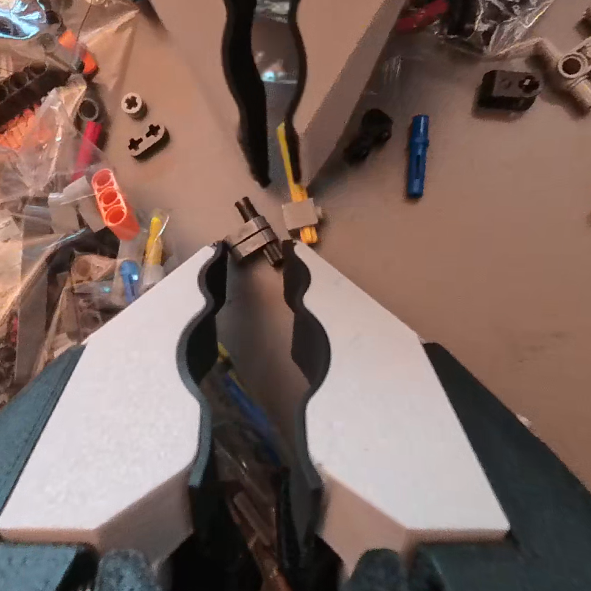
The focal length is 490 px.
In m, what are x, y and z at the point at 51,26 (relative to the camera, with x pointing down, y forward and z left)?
(-0.090, 0.159, 0.083)

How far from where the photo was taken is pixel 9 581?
0.055 m

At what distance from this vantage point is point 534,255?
14.6cm

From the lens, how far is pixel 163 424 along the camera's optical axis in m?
0.076

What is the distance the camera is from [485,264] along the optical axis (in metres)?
0.147

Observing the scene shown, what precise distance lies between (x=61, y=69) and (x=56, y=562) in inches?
6.14

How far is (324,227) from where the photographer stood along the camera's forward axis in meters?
0.154

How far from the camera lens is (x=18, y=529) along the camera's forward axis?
0.060 metres

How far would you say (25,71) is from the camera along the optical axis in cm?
15.7

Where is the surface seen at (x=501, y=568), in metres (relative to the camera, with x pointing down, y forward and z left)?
(0.033, 0.061, -0.024)

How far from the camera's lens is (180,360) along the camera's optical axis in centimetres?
8.9

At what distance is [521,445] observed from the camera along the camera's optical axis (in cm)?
7.7

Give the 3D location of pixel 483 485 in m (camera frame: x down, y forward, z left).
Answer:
(0.027, 0.071, -0.026)
